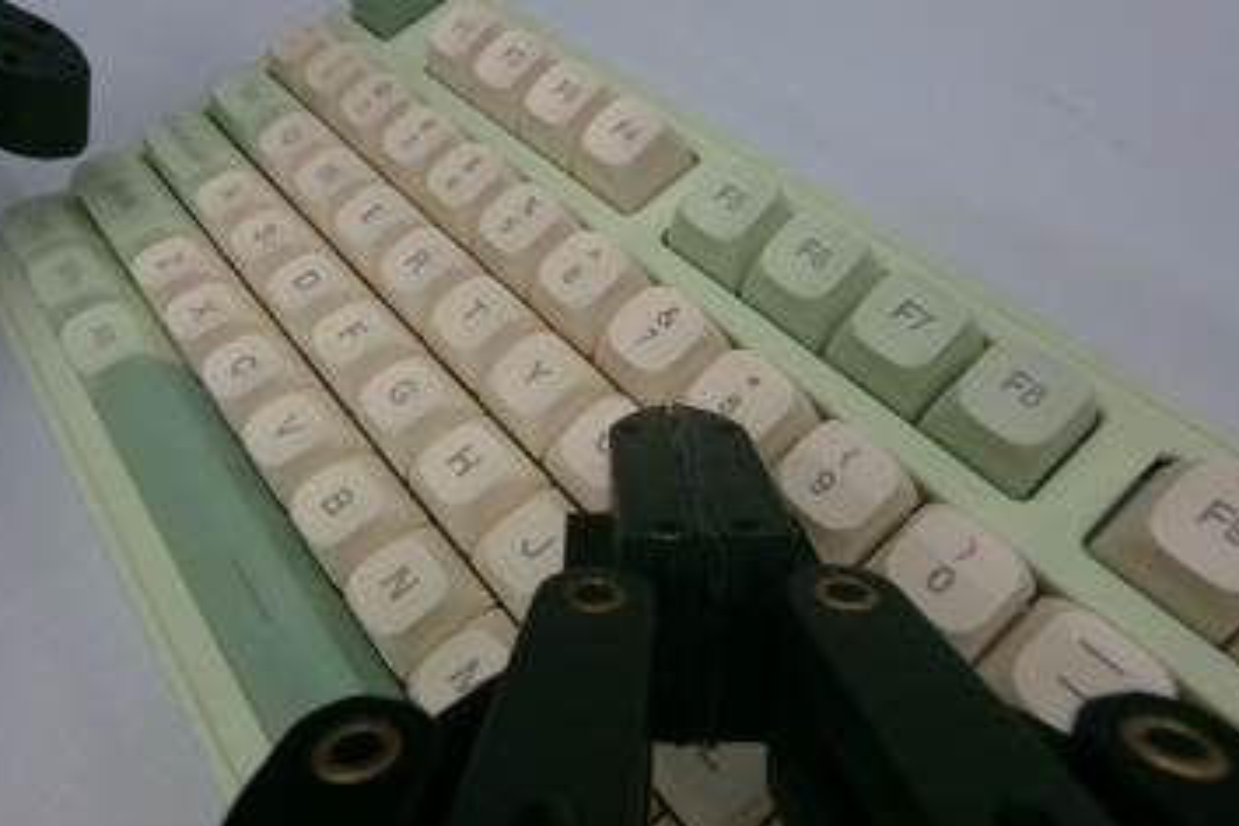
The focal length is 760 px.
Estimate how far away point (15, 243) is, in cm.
17.3
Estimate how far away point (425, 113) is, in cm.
16.5
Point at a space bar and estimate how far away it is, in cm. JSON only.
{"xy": [299, 652], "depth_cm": 11.1}
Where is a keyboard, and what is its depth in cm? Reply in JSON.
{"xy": [432, 253], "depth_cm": 14.7}
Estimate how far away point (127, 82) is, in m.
0.256
